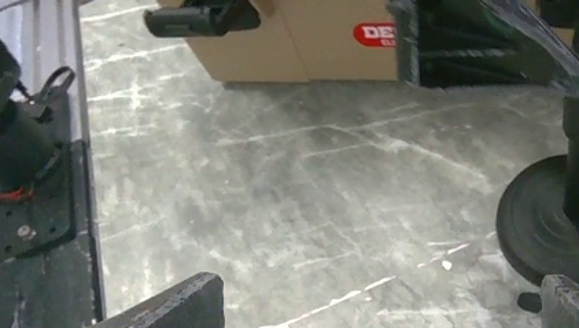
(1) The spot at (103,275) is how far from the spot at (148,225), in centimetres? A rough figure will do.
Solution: 5 cm
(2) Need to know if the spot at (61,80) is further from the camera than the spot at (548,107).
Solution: Yep
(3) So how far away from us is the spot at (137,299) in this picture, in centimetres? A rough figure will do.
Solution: 48 cm
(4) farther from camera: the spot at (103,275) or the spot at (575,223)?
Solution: The spot at (103,275)
